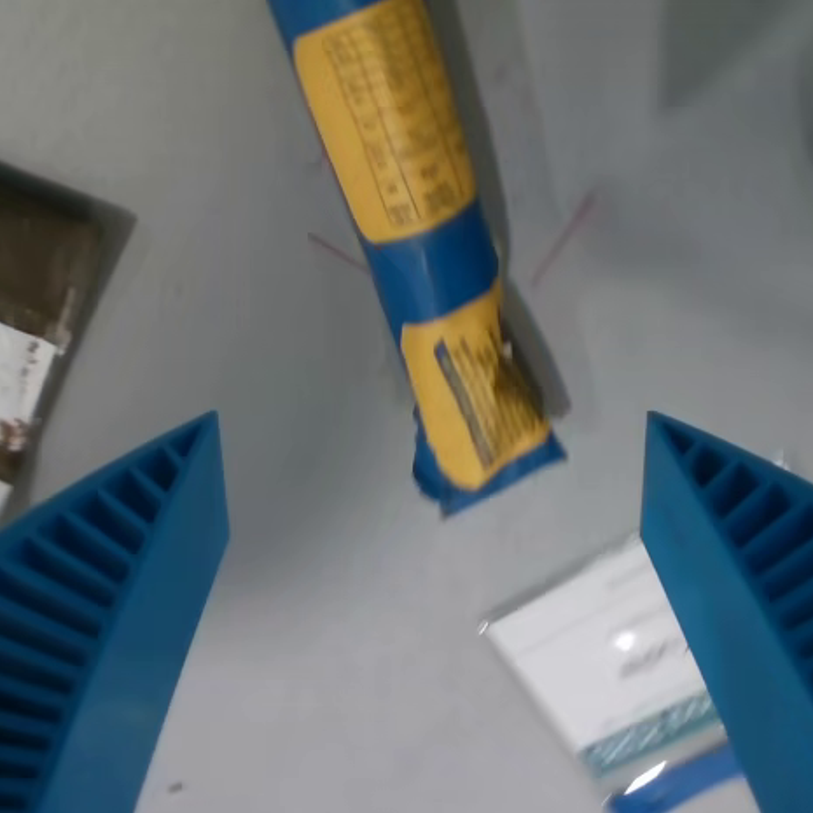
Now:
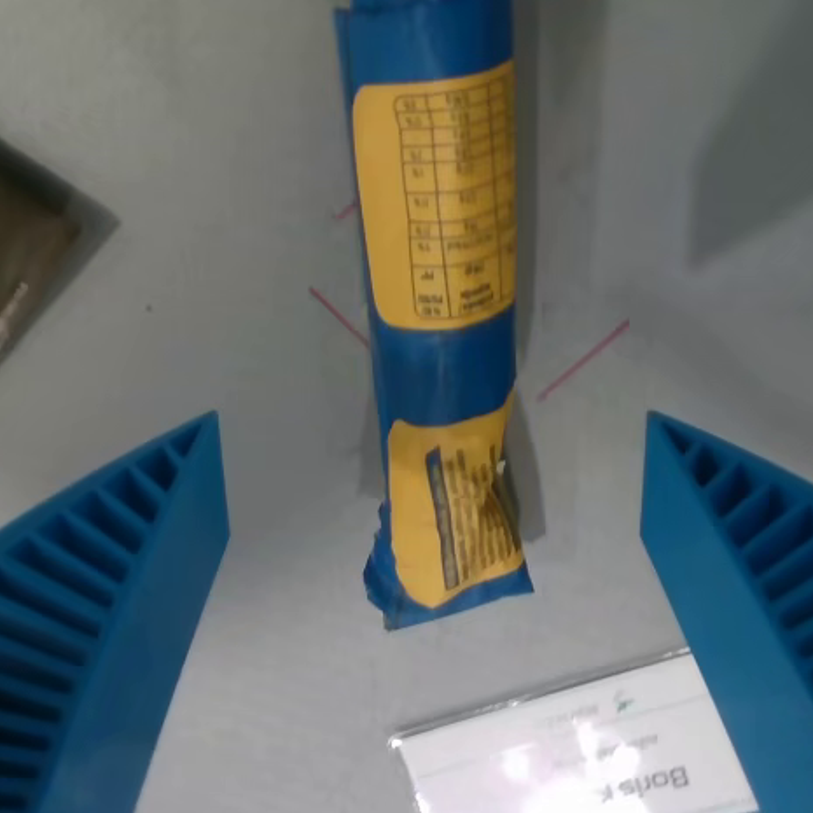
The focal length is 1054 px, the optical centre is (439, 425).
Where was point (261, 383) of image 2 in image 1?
[288, 329]
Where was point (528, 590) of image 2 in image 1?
[561, 456]
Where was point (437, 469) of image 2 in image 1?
[447, 359]
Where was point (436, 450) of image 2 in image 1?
[440, 342]
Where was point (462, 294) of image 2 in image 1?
[424, 197]
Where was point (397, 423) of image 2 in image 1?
[404, 328]
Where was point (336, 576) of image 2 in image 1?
[397, 486]
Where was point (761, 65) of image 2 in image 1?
out of view
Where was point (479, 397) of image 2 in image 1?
[465, 285]
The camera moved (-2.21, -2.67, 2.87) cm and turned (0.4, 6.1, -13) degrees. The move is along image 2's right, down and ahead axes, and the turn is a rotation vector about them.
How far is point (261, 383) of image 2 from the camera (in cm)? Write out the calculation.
Match in image 1: (288, 329)
Lens distortion: small
Corrected for the turn = (288, 329) rotated by (-0.4, -6.1, 13) degrees = (198, 290)
Parallax in y = 290 − 383 = -93 px
Pixels from centre = 290 − 425 = -135 px
Depth = (focal length × move down − pixels from centre × move ahead) / parallax = (1054 × (-2.67) − (-135) × 2.87) / (-93) = (-2814.18 − (-387.45)) / (-93) = -2426.73 / (-93) = 26.1 cm
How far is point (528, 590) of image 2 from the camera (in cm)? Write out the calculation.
Match in image 1: (561, 456)
Lens distortion: small
Corrected for the turn = (561, 456) rotated by (-0.4, -6.1, 13) degrees = (438, 477)
Parallax in y = 477 − 590 = -113 px
Pixels from centre = 477 − 425 = 52 px
Depth = (focal length × move down − pixels from centre × move ahead) / parallax = (1054 × (-2.67) − 52 × 2.87) / (-113) = (-2814.18 − 149.24) / (-113) = -2963.42 / (-113) = 26.2 cm
